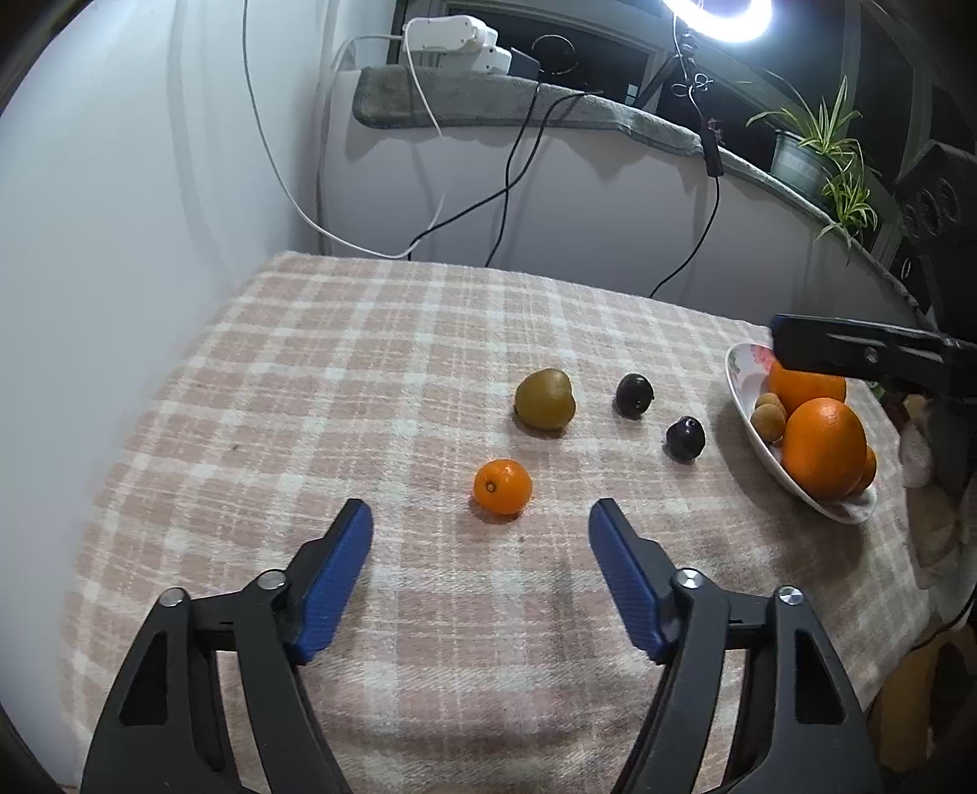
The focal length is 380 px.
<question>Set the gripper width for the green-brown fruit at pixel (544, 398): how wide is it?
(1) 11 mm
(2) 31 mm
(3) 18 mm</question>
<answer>(2) 31 mm</answer>
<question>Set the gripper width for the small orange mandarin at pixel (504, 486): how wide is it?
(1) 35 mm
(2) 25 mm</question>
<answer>(2) 25 mm</answer>
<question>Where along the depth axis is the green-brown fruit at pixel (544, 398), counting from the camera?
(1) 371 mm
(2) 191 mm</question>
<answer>(2) 191 mm</answer>
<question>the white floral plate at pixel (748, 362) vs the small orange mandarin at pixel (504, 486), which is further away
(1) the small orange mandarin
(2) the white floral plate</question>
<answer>(2) the white floral plate</answer>
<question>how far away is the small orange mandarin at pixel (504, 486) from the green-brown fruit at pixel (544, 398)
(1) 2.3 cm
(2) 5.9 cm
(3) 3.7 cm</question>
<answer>(2) 5.9 cm</answer>
